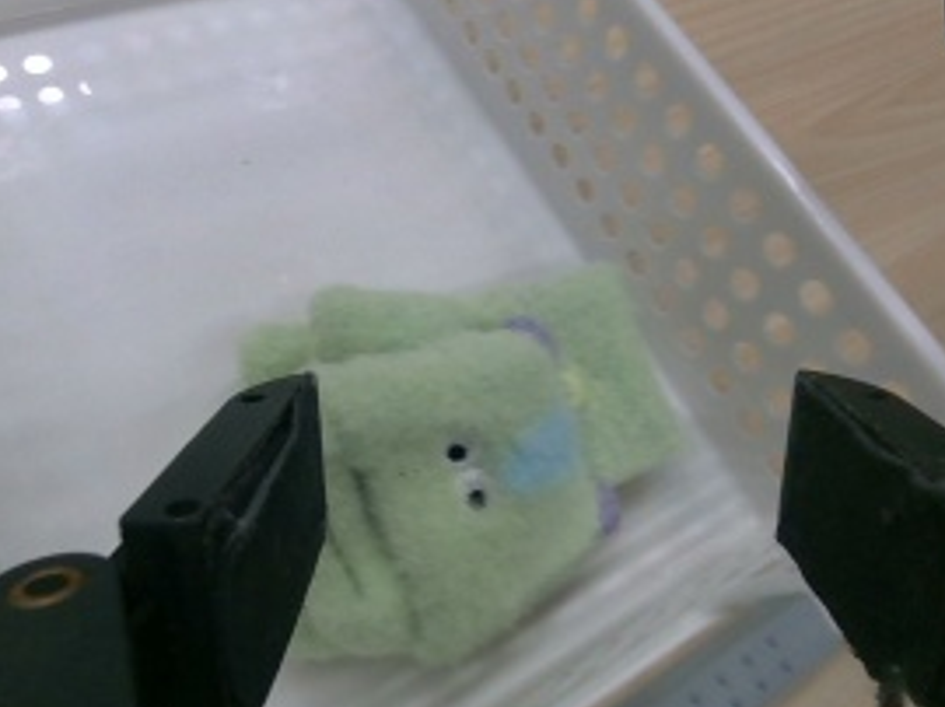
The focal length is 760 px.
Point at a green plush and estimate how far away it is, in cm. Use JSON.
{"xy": [463, 498], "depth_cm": 16.7}
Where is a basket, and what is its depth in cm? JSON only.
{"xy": [103, 145], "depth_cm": 24.1}
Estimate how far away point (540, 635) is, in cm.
20.5
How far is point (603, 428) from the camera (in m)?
0.20
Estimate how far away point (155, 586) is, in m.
0.07
